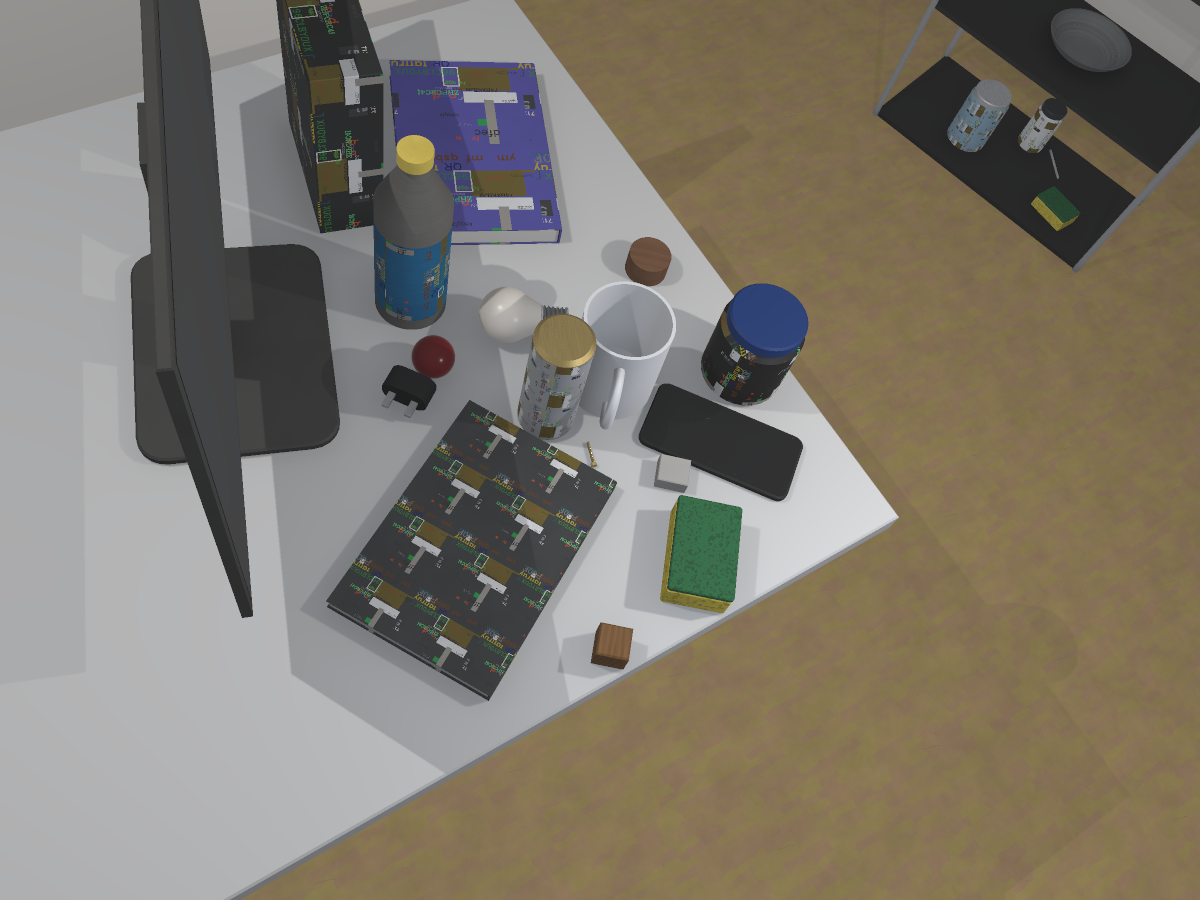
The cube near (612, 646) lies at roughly 35.5 inches from the camera.
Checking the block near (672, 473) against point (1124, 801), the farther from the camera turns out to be point (1124, 801).
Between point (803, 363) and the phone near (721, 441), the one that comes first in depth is the phone near (721, 441).
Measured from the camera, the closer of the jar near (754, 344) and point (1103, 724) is the jar near (754, 344).
